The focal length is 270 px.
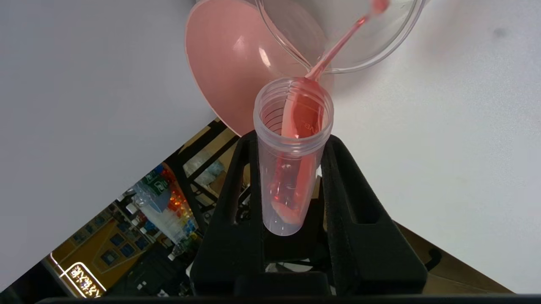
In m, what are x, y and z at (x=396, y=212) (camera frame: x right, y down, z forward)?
(0.162, 0.079, 0.342)

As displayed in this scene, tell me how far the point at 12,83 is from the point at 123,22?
0.352ft

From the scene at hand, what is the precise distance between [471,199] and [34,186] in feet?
1.443

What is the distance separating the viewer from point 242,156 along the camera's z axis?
0.115 meters

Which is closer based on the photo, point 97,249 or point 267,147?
point 267,147

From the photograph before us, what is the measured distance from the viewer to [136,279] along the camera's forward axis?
2785 mm

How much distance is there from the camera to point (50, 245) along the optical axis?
1.086ft

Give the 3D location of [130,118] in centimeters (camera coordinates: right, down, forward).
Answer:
(-16.8, -3.8, 33.1)

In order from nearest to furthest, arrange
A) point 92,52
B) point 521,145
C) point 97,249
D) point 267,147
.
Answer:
point 267,147
point 521,145
point 92,52
point 97,249

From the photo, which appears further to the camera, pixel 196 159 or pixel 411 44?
pixel 196 159

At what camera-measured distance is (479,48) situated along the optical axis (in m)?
0.181

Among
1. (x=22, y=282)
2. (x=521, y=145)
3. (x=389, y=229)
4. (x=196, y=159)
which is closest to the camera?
(x=389, y=229)

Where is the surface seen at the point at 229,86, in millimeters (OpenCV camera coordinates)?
(-43, -71, 302)

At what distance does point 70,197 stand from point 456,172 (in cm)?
41.7

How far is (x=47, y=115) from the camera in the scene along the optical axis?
0.833 feet

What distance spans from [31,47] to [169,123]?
18.2cm

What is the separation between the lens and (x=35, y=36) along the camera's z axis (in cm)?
21.8

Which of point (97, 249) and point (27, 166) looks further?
point (97, 249)

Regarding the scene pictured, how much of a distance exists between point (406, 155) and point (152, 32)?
0.299 meters

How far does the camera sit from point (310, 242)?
3.909ft

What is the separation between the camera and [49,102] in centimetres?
25.0

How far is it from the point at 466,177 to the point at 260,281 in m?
0.263

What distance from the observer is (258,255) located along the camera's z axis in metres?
0.071
